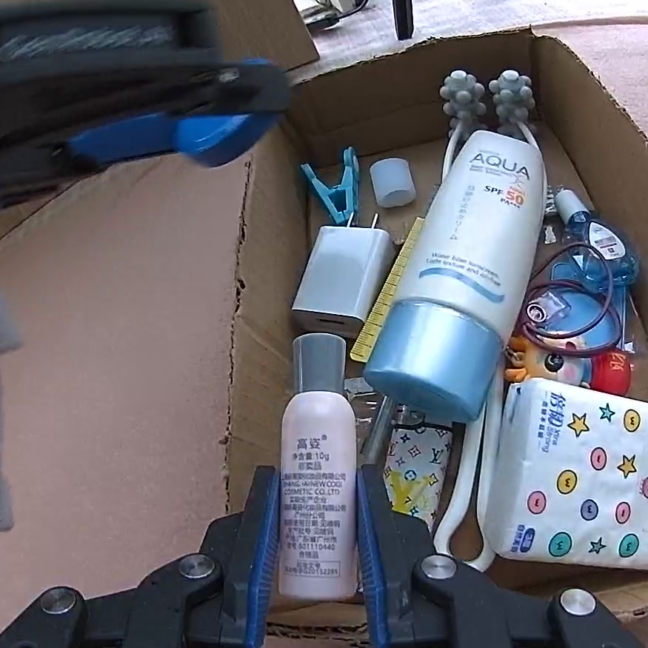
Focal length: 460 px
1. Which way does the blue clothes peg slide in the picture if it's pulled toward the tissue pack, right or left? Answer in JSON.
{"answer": "right"}
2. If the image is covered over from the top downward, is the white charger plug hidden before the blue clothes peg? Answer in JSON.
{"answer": "no"}
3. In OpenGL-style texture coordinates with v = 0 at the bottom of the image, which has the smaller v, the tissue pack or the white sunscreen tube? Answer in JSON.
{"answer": "the tissue pack"}
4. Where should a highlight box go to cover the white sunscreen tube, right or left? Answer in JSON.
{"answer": "right"}
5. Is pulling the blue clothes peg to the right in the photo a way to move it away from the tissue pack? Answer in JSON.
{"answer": "no"}
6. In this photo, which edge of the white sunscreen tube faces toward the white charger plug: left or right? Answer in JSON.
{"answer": "left"}
